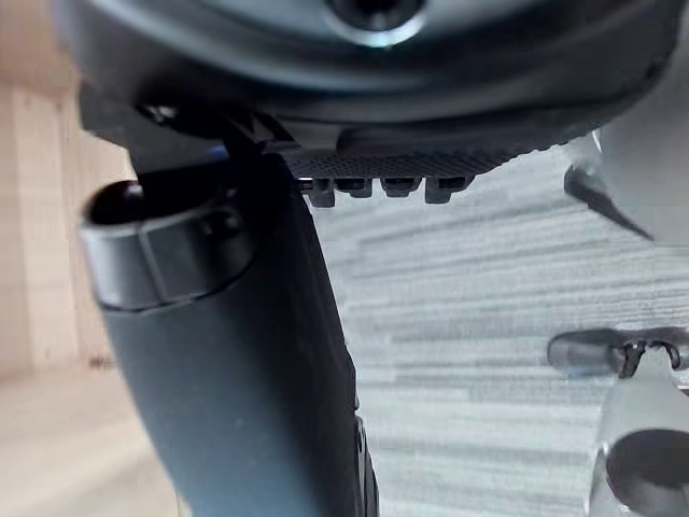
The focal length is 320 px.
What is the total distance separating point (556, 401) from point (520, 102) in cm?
66.5

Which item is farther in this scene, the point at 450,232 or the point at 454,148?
the point at 450,232

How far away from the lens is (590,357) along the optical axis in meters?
0.515

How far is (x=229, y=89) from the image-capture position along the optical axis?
0.044 m

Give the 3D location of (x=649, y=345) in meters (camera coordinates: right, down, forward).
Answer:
(0.441, 0.115, 0.477)

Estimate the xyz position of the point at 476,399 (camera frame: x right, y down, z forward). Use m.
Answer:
(0.238, 0.251, 0.622)

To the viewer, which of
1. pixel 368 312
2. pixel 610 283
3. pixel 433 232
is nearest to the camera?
pixel 610 283

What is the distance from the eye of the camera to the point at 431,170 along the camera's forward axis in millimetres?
74

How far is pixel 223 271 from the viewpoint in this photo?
37mm

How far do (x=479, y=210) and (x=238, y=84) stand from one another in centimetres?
58.7

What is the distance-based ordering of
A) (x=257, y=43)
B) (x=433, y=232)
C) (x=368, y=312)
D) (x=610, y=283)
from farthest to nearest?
(x=368, y=312) → (x=433, y=232) → (x=610, y=283) → (x=257, y=43)

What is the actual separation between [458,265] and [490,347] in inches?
6.29

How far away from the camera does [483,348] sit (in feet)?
1.977

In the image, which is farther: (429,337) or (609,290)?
(429,337)

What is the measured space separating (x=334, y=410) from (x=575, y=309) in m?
0.587

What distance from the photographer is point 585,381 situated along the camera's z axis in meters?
0.539

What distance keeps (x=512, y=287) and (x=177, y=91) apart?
0.596 metres

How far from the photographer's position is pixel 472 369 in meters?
0.620

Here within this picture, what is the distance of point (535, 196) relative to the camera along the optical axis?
53.4 cm

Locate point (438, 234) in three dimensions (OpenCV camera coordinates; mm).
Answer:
(164, -60, 609)

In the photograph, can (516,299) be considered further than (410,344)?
No

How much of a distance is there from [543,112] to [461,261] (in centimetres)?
57.0

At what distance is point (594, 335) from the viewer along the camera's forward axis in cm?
51.0
